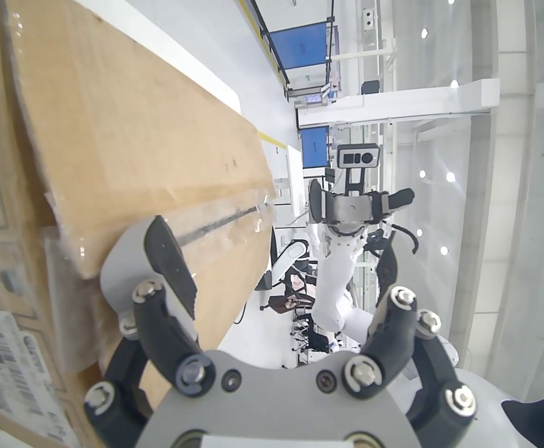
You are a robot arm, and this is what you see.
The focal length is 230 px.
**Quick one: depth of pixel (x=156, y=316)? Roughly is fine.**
about 0.07 meters

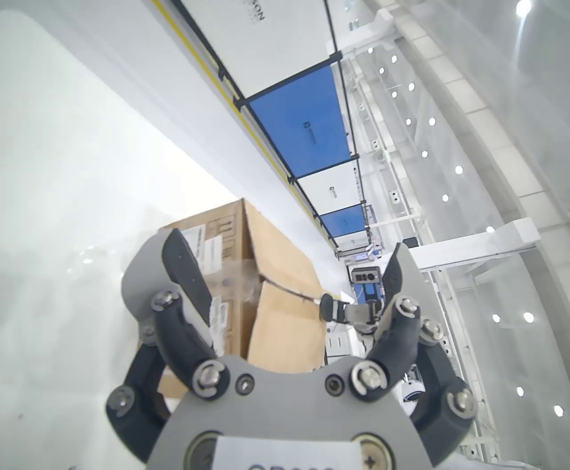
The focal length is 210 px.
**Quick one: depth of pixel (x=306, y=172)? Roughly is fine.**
about 3.50 meters

